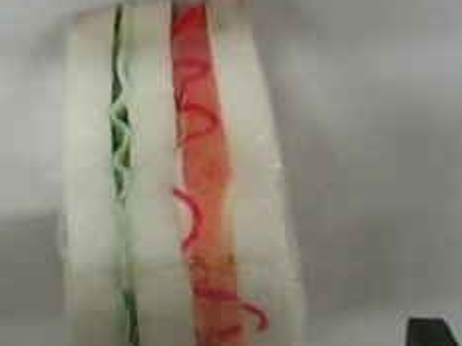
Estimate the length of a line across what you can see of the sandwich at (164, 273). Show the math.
Real size ≈ 5.2 cm
Edges: (63, 278), (298, 268)
Size in pixels = sqrt((298 - 63)^2 + (278 - 268)^2) = 235 px
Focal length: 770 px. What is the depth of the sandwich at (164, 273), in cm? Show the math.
Depth = focal length * real size / size in pixels = 770 * 5.2 / 235 = 17.0 cm
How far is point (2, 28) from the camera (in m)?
0.205
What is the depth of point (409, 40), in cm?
21.9
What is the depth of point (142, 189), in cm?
17.7
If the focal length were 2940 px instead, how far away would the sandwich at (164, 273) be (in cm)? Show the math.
Depth = focal length * real size / size in pixels = 2940 * 5.2 / 235 = 65.1 cm
